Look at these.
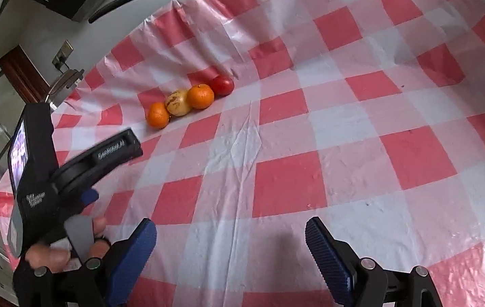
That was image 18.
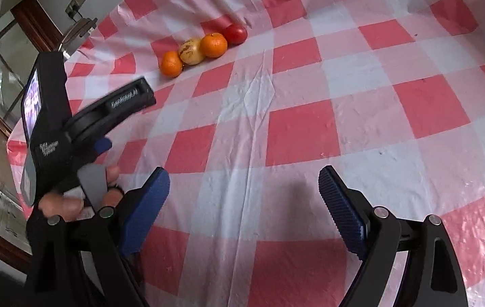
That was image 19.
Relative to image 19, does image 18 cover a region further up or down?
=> Up
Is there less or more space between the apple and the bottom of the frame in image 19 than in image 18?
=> More
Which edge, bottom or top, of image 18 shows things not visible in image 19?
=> Top
